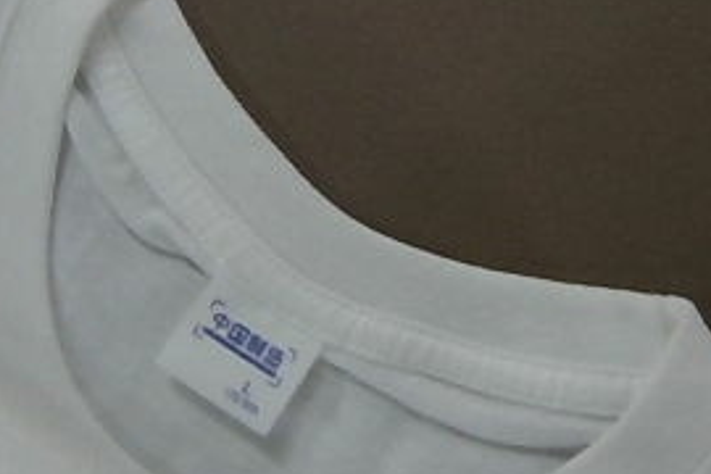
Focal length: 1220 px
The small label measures 1.2 inches across.
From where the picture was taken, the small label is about 10.8 inches away.
